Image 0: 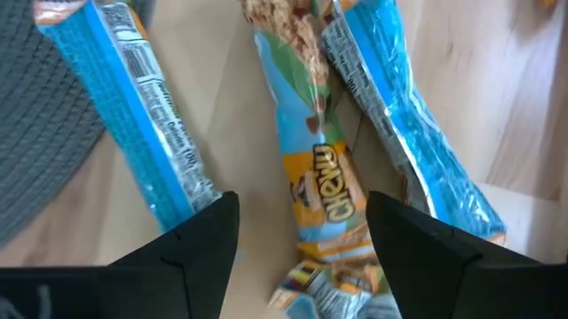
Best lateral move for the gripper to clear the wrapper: right.
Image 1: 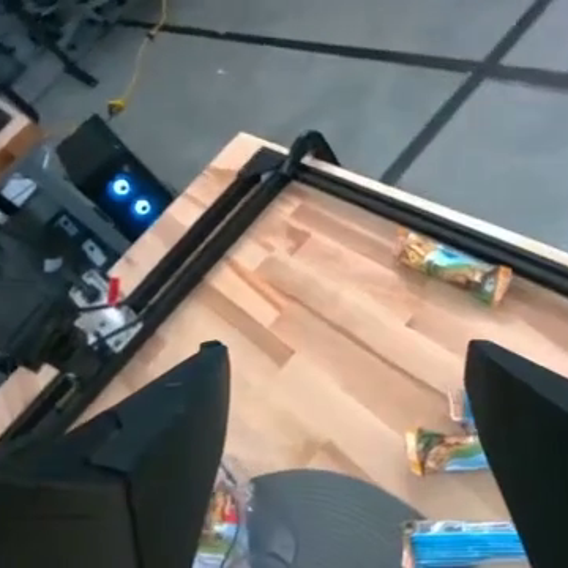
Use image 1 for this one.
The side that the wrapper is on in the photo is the right.
